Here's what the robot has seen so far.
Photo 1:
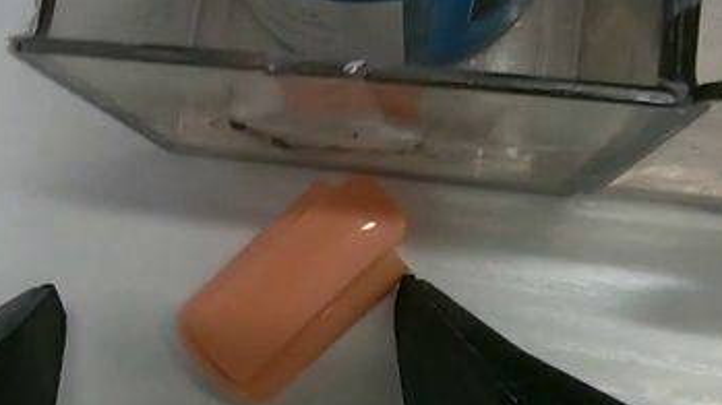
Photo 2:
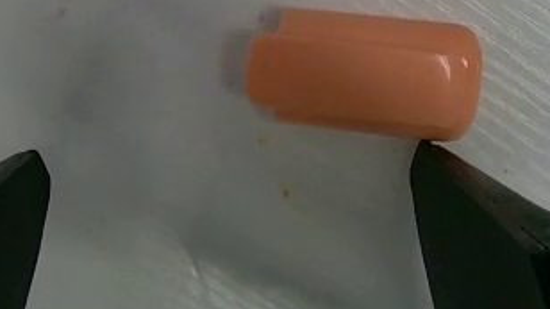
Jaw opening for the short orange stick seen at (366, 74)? roughly 2.2 cm
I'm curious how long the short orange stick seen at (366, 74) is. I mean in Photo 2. close to 5.2 cm
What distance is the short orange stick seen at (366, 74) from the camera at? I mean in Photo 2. Around 13.1 cm.
